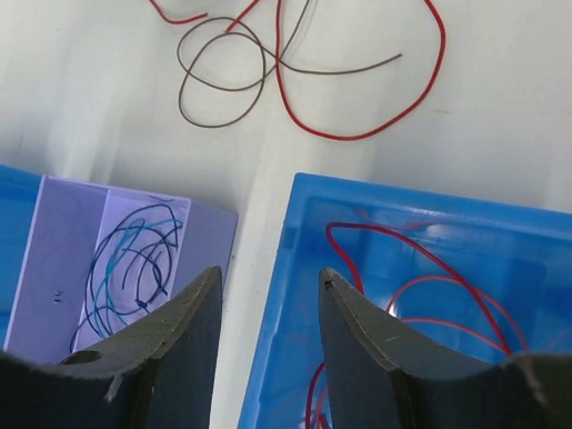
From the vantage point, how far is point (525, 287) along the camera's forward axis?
281mm

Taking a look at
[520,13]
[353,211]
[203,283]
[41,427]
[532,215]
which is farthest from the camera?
[520,13]

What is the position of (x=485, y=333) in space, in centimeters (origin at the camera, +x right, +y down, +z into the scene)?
(13.1, 7.9, 28.6)

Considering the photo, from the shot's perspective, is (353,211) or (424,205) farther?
(353,211)

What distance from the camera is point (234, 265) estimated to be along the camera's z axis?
373 millimetres

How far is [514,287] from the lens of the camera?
0.284 meters

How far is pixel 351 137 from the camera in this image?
34.8 centimetres

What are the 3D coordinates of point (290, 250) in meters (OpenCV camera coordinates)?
(0.002, 0.020, 0.235)

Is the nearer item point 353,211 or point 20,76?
point 353,211

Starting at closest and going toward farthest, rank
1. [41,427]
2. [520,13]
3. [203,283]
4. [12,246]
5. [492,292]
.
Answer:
[41,427], [203,283], [492,292], [520,13], [12,246]

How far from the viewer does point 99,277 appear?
43.0 cm

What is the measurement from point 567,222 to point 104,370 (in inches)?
7.58

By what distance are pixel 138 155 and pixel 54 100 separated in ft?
0.521

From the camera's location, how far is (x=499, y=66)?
1.026 feet

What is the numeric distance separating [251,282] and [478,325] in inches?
6.88

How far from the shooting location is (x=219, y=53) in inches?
16.40

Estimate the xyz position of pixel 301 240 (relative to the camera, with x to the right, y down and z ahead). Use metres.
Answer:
(0.008, 0.014, 0.240)

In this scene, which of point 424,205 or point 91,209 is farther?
point 91,209

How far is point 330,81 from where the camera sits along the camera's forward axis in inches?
14.34

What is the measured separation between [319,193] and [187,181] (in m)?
0.208

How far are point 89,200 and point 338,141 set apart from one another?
25.1 centimetres

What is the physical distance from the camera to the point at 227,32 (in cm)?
41.7

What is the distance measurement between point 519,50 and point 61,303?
443 millimetres
